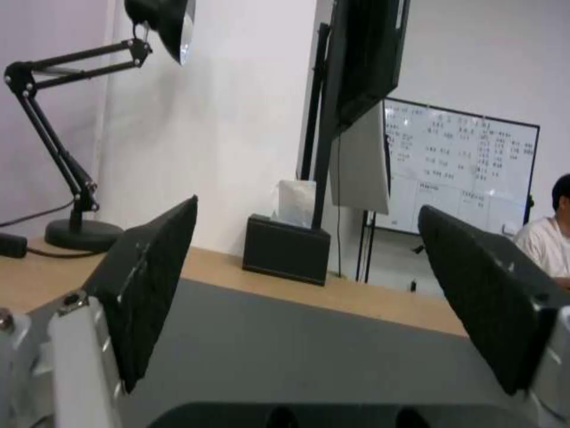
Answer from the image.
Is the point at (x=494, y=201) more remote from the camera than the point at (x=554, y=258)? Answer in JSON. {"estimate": true}
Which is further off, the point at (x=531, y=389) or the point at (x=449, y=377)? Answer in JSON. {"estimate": "point at (x=449, y=377)"}
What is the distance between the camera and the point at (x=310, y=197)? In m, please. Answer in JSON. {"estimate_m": 0.7}
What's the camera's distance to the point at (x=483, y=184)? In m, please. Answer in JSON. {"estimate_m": 2.8}
